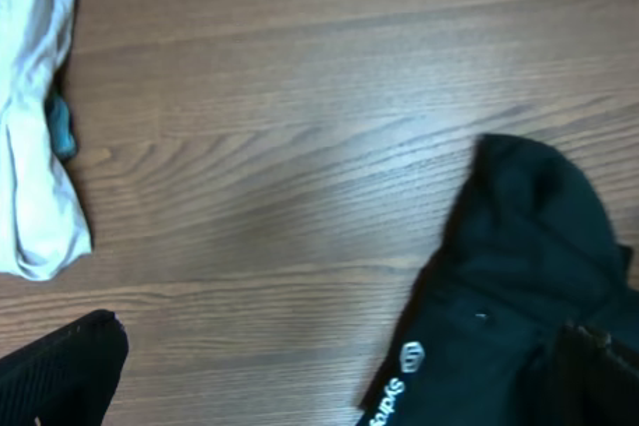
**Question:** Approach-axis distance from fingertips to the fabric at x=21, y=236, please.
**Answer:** The fabric at x=21, y=236 is 0.232 metres ahead.

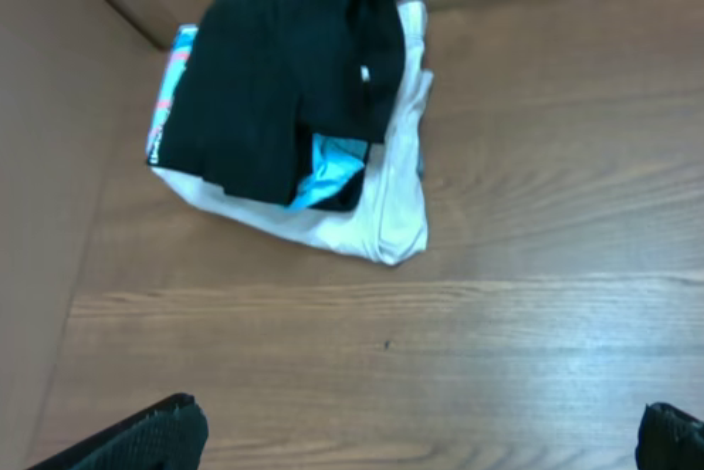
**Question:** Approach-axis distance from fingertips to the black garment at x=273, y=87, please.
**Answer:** The black garment at x=273, y=87 is 0.332 metres ahead.

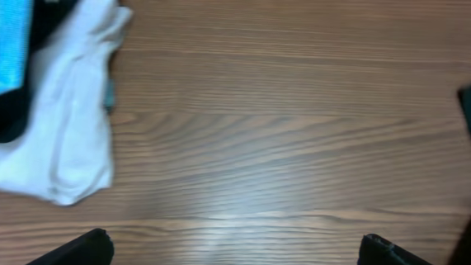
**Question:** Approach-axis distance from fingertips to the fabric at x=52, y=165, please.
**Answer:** The fabric at x=52, y=165 is 0.145 metres ahead.

